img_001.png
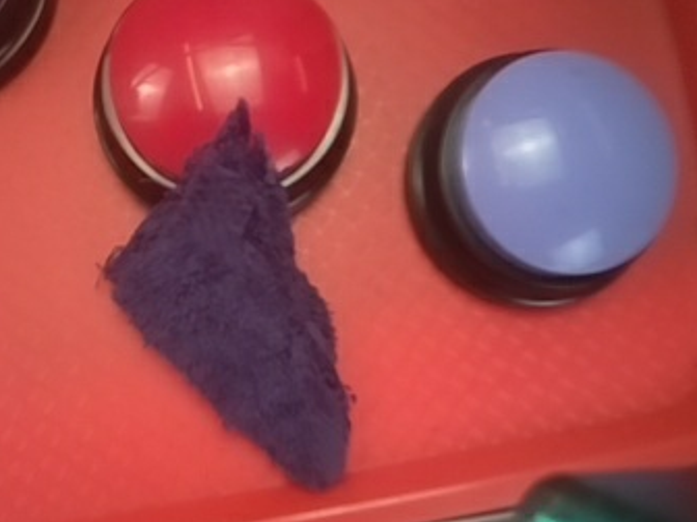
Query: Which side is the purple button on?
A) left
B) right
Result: B
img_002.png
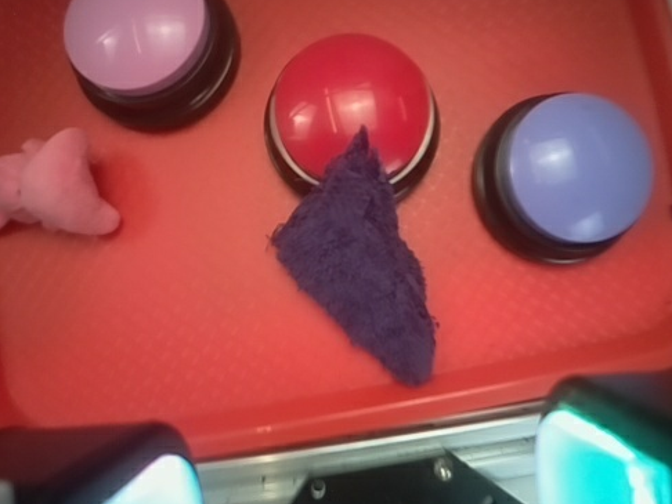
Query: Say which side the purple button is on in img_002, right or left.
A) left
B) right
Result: B
